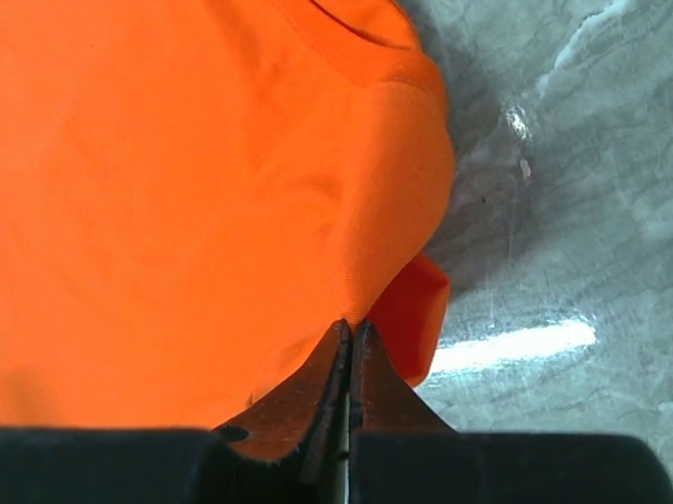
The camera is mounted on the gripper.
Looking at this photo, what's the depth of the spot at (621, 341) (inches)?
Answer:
7.9 in.
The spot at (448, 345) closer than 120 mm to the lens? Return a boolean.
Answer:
False
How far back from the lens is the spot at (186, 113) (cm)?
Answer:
26.4 cm.
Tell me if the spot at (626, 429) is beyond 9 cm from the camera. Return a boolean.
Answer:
True
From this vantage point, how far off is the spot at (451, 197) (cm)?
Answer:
22.9 cm.
